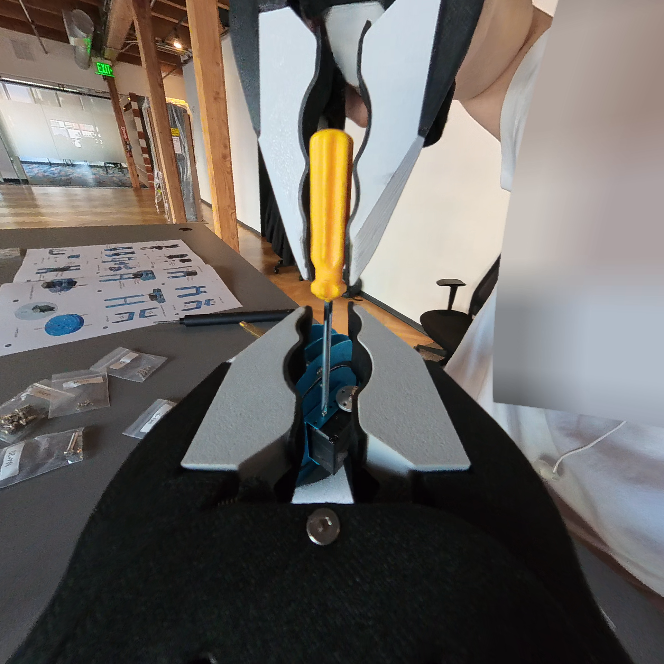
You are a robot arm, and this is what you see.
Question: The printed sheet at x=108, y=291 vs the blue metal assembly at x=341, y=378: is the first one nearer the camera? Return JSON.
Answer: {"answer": false}

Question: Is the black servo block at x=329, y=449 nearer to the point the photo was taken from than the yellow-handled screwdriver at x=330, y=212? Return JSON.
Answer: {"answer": false}

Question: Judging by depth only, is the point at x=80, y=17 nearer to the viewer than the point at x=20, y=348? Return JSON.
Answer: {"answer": false}

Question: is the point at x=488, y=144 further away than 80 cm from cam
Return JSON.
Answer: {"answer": true}

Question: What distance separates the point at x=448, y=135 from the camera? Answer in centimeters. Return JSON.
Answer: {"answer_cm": 207.8}

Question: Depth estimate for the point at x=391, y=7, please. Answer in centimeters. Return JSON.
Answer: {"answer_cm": 9.6}

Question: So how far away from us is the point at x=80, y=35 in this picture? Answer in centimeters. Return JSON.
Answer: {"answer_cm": 464.8}

